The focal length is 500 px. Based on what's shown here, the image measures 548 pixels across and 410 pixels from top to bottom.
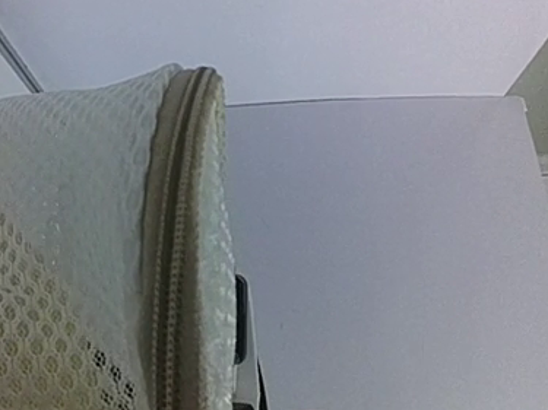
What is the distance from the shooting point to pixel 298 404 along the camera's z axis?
2.639 ft

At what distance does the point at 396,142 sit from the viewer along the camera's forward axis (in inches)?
37.40

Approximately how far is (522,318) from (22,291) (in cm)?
93.9

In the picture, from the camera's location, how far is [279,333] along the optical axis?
0.836 m

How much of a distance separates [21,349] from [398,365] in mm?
794

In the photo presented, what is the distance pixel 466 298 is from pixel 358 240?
23.6 centimetres

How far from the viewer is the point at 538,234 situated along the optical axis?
0.920 metres

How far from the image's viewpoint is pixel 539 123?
4.671ft

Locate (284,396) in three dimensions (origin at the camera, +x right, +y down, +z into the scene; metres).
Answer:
(0.025, 0.322, 0.807)

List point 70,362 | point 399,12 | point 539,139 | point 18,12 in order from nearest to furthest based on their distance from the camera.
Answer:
point 70,362 → point 18,12 → point 399,12 → point 539,139

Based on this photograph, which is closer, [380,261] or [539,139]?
[380,261]

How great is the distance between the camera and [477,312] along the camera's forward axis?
0.870 metres

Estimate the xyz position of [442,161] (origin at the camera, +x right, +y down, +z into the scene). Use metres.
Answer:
(0.331, -0.083, 0.946)

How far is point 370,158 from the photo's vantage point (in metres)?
0.937

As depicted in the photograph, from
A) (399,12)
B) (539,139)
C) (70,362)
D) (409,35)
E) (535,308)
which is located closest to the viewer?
(70,362)

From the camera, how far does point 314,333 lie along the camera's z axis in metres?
0.841

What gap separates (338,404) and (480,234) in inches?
16.19

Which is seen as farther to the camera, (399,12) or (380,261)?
(380,261)

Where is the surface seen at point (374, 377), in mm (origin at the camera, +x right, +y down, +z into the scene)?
(182, 296, 827)

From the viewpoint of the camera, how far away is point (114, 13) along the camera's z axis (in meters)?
0.645

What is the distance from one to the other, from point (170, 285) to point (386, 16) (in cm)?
75.6

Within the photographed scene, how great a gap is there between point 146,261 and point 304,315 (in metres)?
0.805
